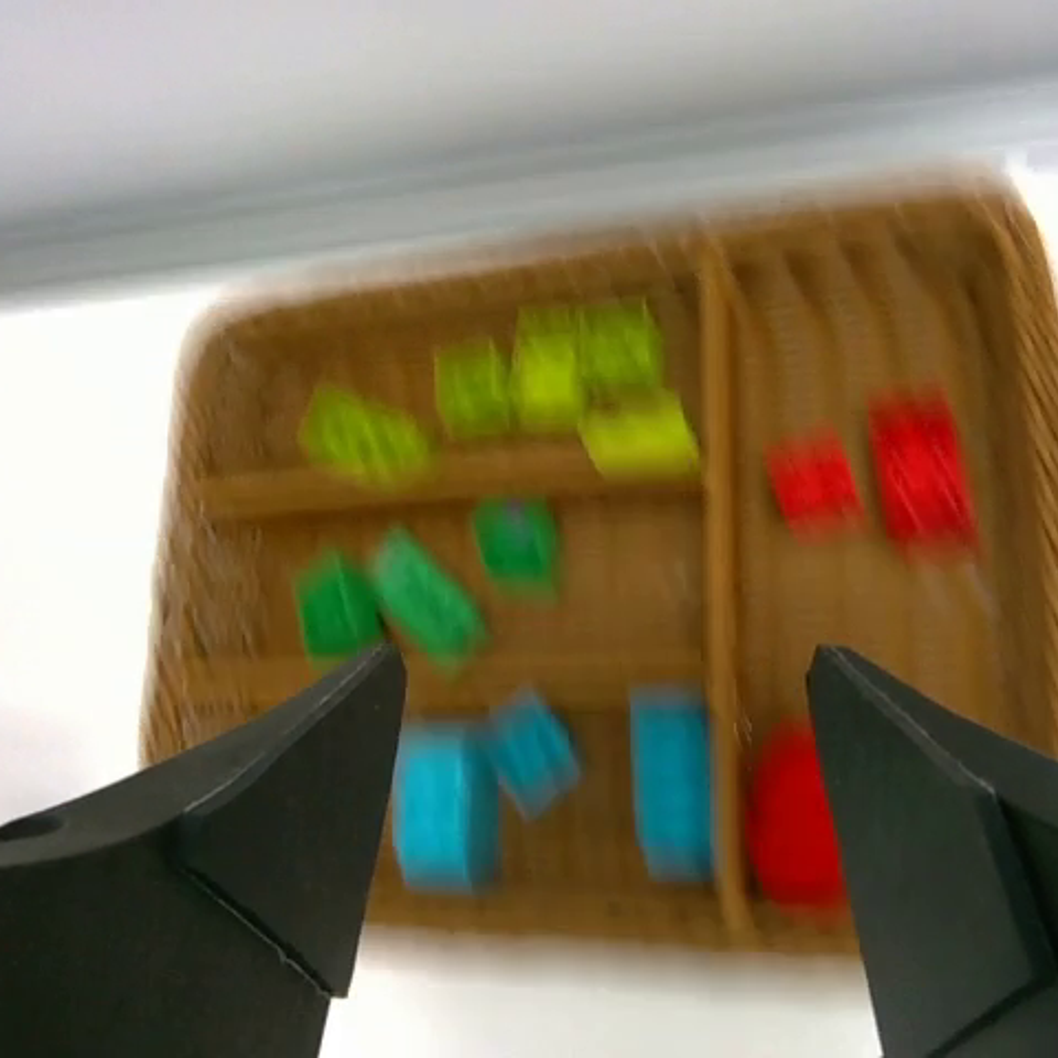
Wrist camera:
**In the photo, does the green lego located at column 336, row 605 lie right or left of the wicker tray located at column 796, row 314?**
left

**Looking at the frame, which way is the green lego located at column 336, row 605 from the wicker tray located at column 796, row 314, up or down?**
down

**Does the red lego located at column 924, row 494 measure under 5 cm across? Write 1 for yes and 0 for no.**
1

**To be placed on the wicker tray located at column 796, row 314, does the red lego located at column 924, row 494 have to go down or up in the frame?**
up

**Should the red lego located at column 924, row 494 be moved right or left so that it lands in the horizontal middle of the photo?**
left

